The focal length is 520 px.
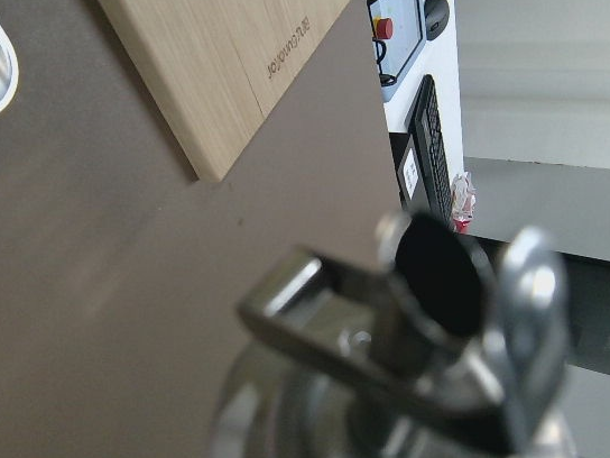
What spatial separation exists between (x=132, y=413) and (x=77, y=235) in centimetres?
12.1

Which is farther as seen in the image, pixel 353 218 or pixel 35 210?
pixel 353 218

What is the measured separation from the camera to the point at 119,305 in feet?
0.95

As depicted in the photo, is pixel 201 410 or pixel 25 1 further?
pixel 201 410

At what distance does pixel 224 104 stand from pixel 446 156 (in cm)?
107.2

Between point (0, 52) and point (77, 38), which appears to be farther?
point (77, 38)

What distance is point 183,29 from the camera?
279mm

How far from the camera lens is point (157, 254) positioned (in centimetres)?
31.1

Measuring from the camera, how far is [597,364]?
3.179 feet

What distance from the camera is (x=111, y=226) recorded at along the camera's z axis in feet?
0.91

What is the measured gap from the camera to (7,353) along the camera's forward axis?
235mm

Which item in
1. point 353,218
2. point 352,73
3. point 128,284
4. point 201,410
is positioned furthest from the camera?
point 353,218

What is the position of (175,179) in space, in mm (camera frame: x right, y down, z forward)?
(-79, -30, 315)

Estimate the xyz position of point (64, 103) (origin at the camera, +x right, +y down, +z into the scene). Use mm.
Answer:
(-113, -59, 241)

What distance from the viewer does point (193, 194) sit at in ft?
1.09

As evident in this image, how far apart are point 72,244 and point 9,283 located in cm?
3.5

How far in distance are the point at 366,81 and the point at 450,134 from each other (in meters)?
0.82

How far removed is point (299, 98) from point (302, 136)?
0.107 feet

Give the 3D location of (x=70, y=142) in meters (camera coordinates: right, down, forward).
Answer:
(-0.113, -0.042, 0.247)

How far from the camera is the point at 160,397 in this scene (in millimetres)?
334

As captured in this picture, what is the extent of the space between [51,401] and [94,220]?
0.304 ft

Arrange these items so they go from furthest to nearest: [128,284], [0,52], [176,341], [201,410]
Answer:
[201,410] > [176,341] > [128,284] > [0,52]

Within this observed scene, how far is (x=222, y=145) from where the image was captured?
325 mm
